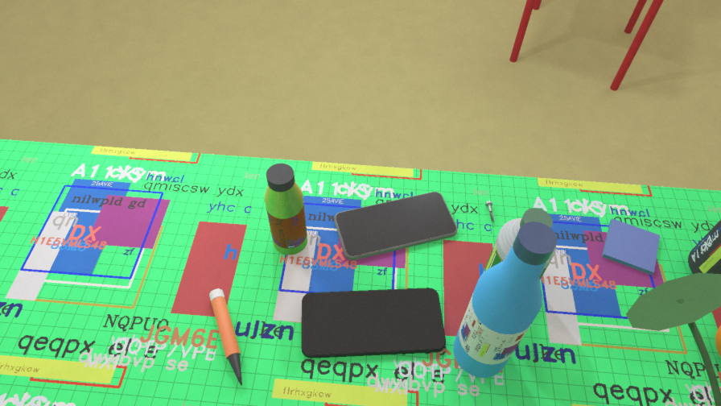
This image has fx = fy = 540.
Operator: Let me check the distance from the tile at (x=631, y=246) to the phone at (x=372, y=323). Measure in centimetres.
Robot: 34.7 cm
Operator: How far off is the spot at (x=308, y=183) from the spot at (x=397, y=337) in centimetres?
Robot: 25.4 cm
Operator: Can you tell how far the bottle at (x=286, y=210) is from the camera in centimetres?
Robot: 60.4 cm
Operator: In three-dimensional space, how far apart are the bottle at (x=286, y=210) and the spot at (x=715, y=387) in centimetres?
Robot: 42.4 cm
